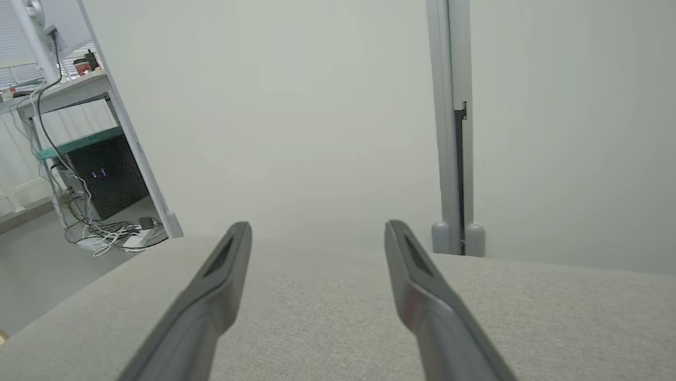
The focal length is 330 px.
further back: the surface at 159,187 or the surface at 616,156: The surface at 159,187.
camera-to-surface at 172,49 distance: 829 mm.
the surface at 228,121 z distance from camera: 877 mm.
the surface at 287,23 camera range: 691 mm.
